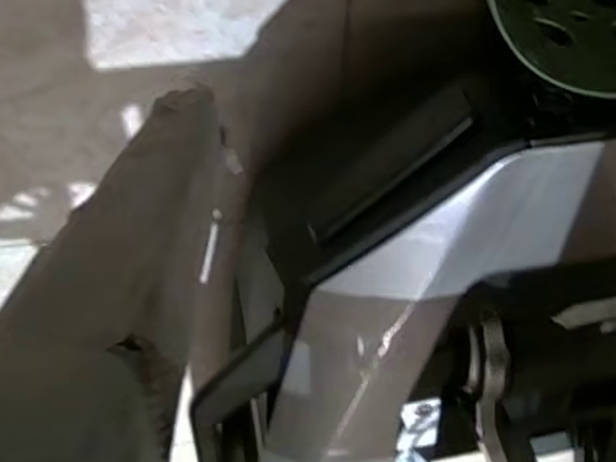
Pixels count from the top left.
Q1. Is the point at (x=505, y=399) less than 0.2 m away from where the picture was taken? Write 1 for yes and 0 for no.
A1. 0

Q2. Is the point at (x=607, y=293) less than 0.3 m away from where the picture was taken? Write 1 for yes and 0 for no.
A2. 0

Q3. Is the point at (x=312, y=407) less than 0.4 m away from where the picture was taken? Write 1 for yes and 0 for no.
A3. 0

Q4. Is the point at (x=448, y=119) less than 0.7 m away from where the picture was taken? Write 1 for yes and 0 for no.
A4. 1

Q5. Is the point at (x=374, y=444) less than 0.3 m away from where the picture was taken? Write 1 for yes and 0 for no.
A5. 0

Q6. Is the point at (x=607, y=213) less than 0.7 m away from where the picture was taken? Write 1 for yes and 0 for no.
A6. 1

